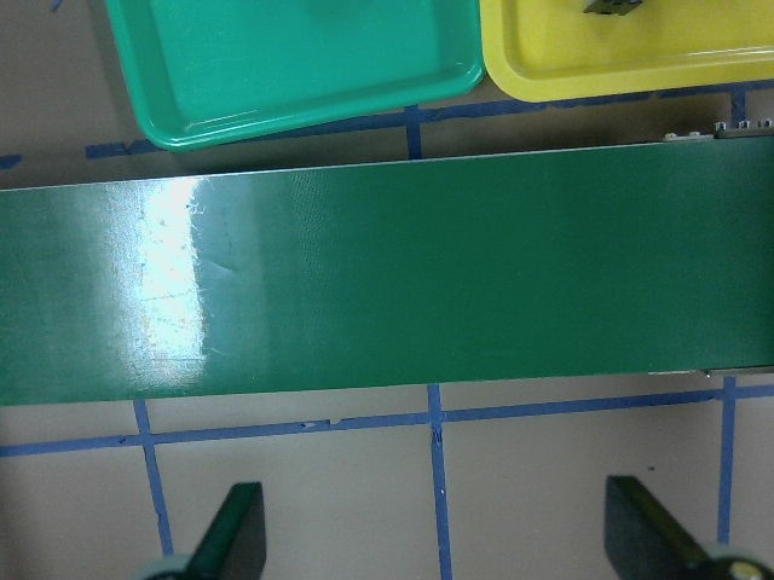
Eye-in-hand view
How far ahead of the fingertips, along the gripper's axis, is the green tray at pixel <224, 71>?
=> 272 millimeters
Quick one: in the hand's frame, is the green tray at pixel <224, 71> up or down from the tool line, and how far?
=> 188 millimeters up
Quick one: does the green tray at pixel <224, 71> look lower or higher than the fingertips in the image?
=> higher
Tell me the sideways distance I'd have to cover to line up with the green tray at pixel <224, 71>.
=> 133 millimeters left
